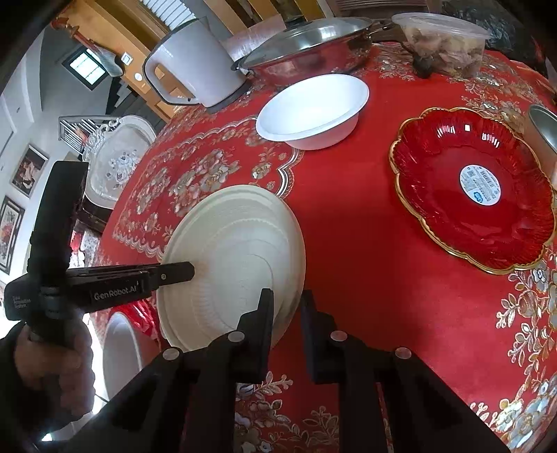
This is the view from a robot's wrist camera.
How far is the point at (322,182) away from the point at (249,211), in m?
0.077 m.
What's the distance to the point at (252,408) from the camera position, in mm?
139 mm.
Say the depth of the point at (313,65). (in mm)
243 mm.
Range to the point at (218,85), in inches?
15.2 in.
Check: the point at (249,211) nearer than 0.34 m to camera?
Yes.
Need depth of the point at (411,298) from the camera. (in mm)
125 mm.
